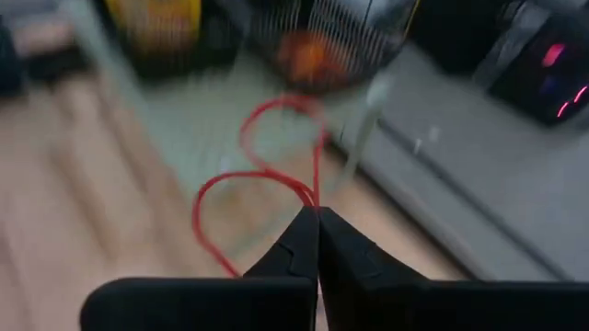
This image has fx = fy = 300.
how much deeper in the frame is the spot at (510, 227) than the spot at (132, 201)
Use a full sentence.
With the spot at (132, 201) set to zero depth, the spot at (510, 227) sits at 42.0 inches.
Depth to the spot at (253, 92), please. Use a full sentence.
The z-distance from the camera to the spot at (253, 92) is 10.8 inches.
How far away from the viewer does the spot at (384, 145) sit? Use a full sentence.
In camera coordinates, the spot at (384, 145) has a depth of 64.0 inches.
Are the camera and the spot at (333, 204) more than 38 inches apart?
no
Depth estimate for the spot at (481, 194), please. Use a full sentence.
The estimated depth of the spot at (481, 194) from the camera is 59.8 inches.
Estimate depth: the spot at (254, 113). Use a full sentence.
Looking through the camera, the spot at (254, 113) is about 10.2 inches away.
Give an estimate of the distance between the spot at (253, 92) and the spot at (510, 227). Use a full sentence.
The vector from the spot at (253, 92) to the spot at (510, 227) has a length of 64.0 inches.
